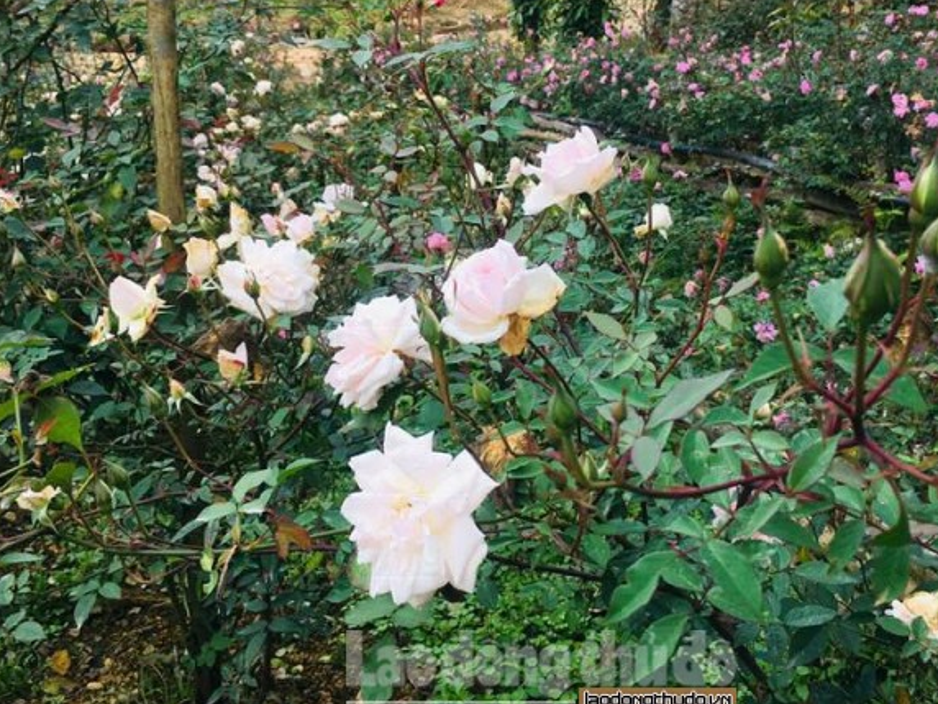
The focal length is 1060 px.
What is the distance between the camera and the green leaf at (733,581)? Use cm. Around 47.1 centimetres.
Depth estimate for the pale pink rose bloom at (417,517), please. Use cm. Around 49.8 centimetres.
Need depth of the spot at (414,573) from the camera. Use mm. Around 496 millimetres.
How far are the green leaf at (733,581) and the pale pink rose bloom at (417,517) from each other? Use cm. Around 14.7 centimetres.
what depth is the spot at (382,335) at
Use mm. Around 595 millimetres.
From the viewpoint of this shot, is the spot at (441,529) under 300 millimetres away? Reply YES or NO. NO.
